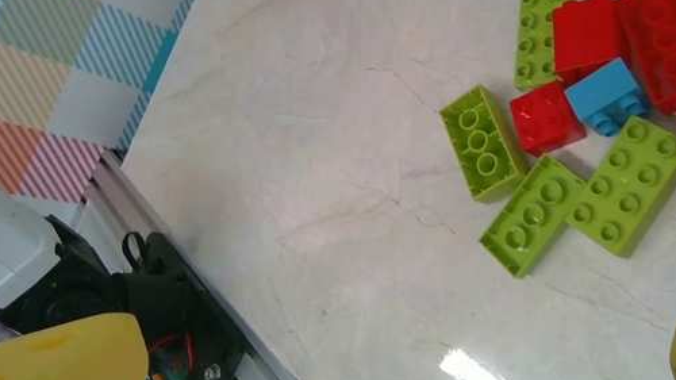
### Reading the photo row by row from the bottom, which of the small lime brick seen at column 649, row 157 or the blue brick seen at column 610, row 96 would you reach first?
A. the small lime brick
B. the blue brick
A

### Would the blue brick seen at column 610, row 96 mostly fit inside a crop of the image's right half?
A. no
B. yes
B

